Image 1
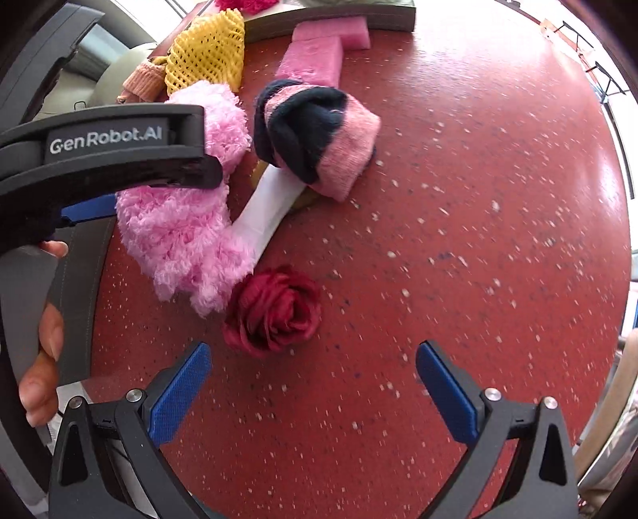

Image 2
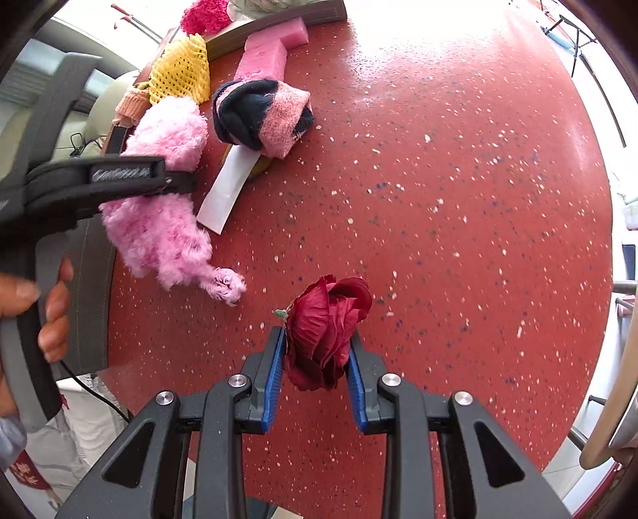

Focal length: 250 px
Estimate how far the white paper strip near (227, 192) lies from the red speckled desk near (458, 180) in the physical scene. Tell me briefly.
Best guess: 171 millimetres.

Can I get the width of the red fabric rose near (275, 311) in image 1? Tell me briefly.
53 millimetres

